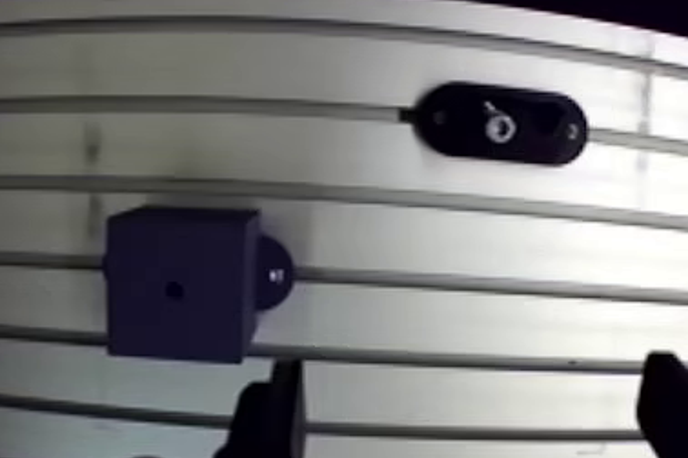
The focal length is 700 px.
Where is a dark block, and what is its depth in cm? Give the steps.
Location: (181, 249)
Opposite edges: (108, 281), (254, 287)
Apparent size = √((254 − 108)² + (287 − 281)²) = 146 px
Physical size ≈ 7.8 cm
Depth = focal length × physical size ÷ apparent size = 700 × 7.8 ÷ 146 = 37.4 cm
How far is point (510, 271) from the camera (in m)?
0.43
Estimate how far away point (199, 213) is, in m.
0.39
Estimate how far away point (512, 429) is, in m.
0.46
